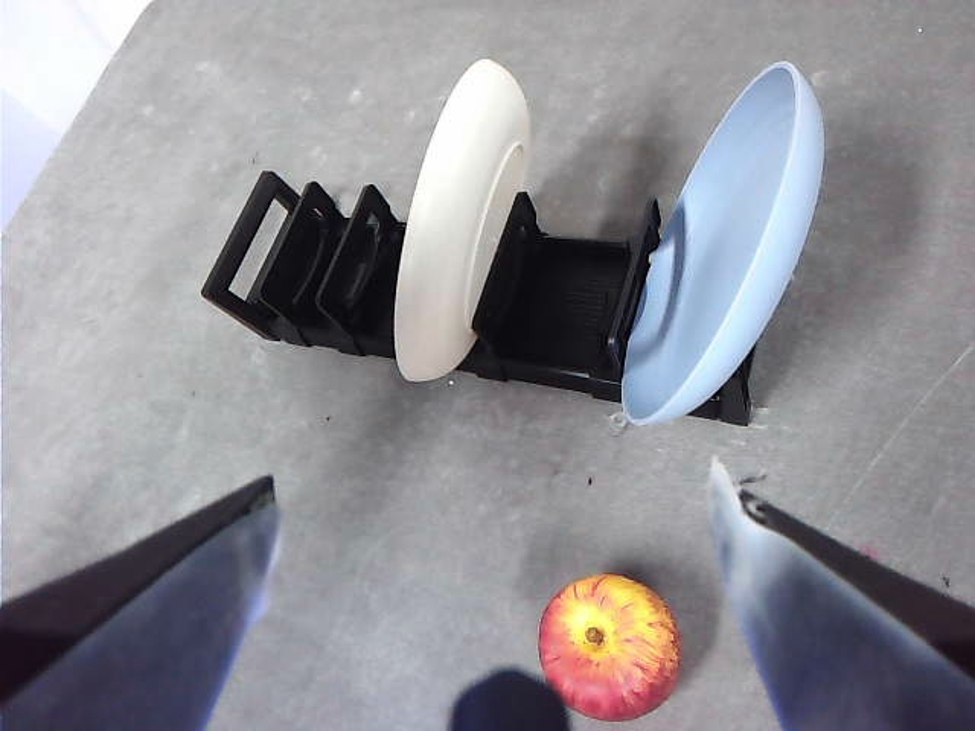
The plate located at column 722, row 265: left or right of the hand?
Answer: right
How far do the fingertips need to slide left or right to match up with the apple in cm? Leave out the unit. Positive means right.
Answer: +5.5
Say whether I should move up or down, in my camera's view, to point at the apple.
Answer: down
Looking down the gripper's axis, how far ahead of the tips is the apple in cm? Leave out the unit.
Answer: 16.1
